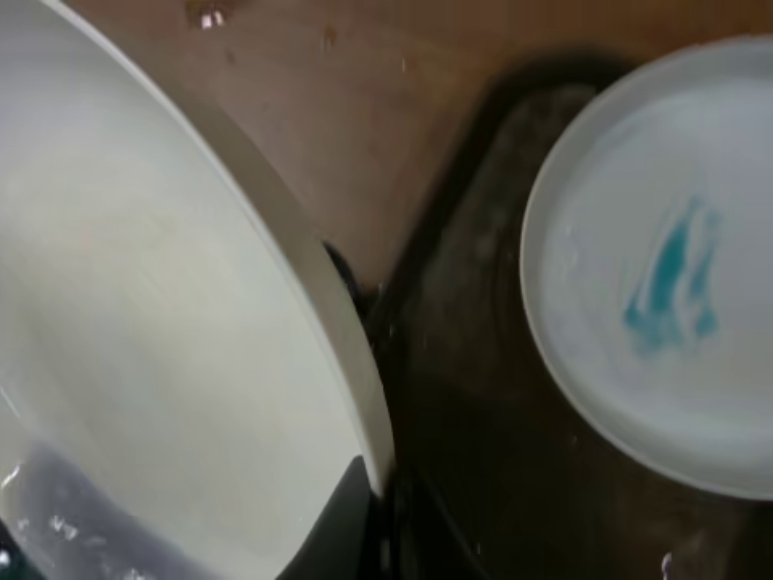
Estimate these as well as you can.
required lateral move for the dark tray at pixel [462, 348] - Right
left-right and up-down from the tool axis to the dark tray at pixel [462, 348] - 3.6cm right and 5.8cm down
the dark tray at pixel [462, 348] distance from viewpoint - 24.7cm
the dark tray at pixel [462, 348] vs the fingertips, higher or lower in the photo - Higher
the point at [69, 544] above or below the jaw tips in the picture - Below
